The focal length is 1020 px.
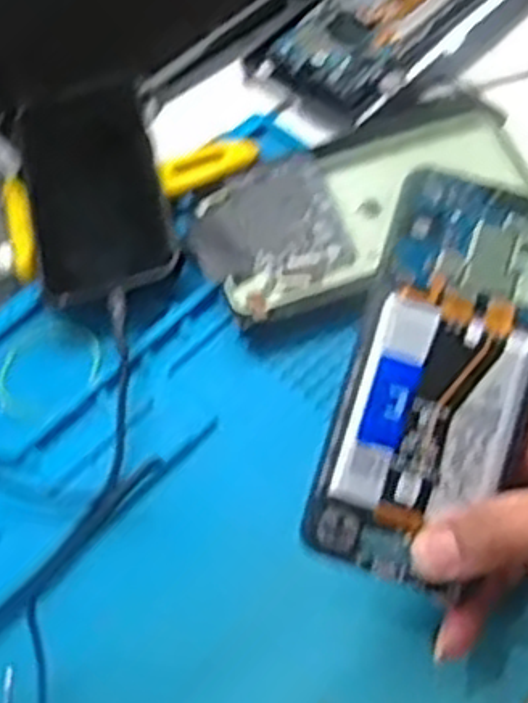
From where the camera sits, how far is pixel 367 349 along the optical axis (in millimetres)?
403

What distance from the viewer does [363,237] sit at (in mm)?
526

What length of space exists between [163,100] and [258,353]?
0.666ft

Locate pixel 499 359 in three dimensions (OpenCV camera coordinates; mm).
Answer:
(94, 3, 402)

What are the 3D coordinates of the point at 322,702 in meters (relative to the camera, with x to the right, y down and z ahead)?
(0.025, 0.146, 0.432)

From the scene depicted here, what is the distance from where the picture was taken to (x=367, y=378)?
40.1cm

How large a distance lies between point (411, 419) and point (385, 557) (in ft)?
0.18

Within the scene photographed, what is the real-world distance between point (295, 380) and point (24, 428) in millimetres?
138

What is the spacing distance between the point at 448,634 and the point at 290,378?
15.9 centimetres

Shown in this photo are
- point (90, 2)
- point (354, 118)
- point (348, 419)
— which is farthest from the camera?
point (90, 2)

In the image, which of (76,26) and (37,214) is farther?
(76,26)

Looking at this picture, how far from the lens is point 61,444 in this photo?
0.50 m

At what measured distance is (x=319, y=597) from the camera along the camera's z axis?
1.452 ft

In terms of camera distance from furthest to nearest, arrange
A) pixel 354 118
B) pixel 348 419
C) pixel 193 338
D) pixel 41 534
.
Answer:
1. pixel 354 118
2. pixel 193 338
3. pixel 41 534
4. pixel 348 419

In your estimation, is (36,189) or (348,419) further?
(36,189)

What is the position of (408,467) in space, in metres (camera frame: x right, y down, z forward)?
(0.056, 0.045, 0.396)

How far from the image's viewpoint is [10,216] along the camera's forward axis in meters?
0.56

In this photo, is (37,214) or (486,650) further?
(37,214)

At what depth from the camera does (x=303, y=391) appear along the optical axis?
50.5 cm

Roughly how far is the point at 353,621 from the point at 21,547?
155 mm

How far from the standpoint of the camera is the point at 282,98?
1.979 ft

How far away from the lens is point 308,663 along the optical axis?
0.44 meters

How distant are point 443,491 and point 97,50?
428 millimetres
